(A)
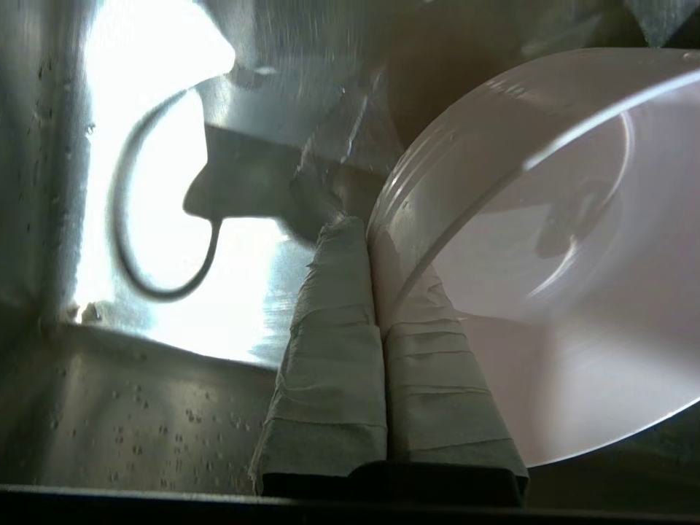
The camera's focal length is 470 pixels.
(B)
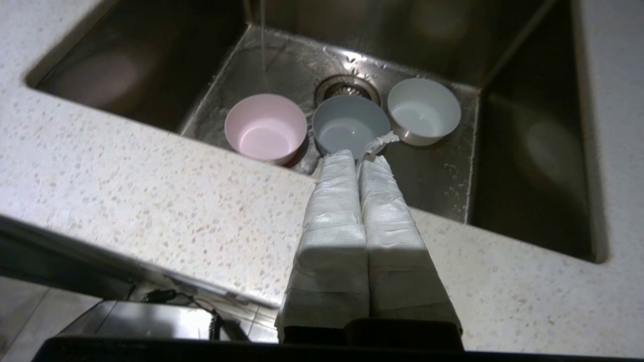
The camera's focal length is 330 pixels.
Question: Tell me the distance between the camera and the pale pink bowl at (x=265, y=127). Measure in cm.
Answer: 53.0 cm

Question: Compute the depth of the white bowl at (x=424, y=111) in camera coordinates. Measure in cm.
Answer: 55.9 cm

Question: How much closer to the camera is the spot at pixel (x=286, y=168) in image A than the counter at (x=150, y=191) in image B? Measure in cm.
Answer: 4.1 cm

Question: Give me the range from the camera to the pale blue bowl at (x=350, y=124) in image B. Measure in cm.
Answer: 54.2 cm

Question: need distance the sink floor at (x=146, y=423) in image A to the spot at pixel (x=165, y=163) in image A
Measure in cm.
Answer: 11.5 cm

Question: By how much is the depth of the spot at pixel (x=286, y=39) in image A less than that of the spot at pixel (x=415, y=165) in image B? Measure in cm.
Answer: 35.5 cm

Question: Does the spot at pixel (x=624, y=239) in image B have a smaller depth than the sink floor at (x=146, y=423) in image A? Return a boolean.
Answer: false

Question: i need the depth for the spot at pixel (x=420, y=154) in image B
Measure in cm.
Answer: 53.6 cm

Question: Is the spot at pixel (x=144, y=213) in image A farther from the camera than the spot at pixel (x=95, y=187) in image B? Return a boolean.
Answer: false

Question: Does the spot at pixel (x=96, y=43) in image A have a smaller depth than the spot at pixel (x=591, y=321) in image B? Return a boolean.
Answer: true

